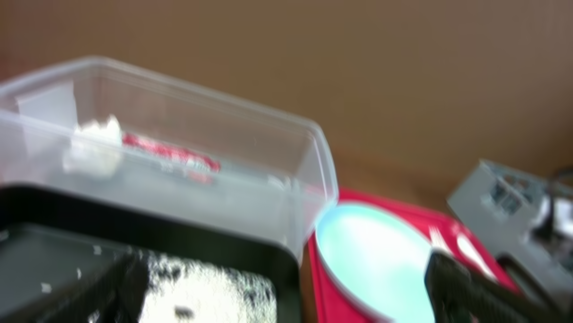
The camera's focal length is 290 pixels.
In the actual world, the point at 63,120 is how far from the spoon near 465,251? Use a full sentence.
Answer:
distance from the point at 63,120 to the spoon near 465,251 is roughly 56.6 cm
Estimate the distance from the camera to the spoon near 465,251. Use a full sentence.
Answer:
The spoon near 465,251 has a depth from the camera of 43.4 cm.
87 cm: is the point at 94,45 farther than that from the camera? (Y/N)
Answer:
N
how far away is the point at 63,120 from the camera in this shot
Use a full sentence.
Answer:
The distance from the camera to the point at 63,120 comes out to 32.9 cm.
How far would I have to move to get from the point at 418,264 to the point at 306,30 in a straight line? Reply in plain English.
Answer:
Straight-line distance, the point at 418,264 to the point at 306,30: 42.8 cm.
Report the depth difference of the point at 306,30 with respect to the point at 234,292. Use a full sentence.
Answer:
Relative to the point at 234,292, the point at 306,30 is further back by 26.6 cm.
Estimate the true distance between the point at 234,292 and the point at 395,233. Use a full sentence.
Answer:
Going straight from the point at 234,292 to the point at 395,233 covers 24.6 cm.
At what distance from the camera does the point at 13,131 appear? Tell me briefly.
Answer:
The point at 13,131 sits 22.5 cm from the camera.
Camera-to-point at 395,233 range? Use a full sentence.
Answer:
The camera is separated from the point at 395,233 by 40.8 cm.
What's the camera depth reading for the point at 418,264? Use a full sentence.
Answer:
The camera is separated from the point at 418,264 by 37.7 cm.
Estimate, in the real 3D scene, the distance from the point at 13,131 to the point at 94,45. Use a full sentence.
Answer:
The distance of the point at 13,131 from the point at 94,45 is about 38.2 cm.
